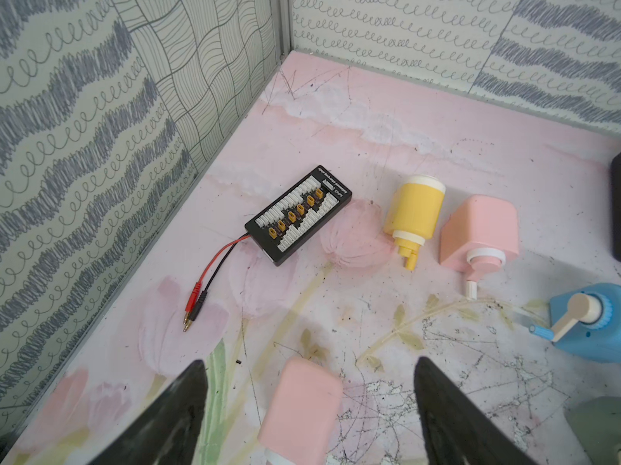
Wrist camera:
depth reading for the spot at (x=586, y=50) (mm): 396
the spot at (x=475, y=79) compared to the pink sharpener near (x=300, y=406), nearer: pink sharpener near (x=300, y=406)
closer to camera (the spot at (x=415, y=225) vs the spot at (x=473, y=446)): spot at (x=473, y=446)
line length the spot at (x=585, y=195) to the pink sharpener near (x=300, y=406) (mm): 491
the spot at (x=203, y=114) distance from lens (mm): 420
